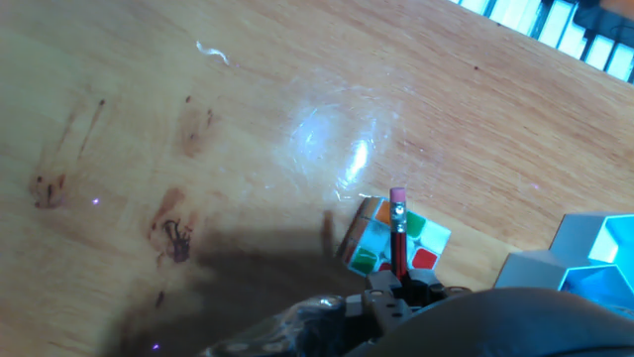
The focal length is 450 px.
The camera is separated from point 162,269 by 35.1 centimeters.
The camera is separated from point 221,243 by 35.4 centimeters.
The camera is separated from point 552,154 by 37.2 centimeters.
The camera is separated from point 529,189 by 37.0 centimeters.
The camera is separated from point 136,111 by 35.2 centimeters.
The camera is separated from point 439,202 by 36.5 centimeters.
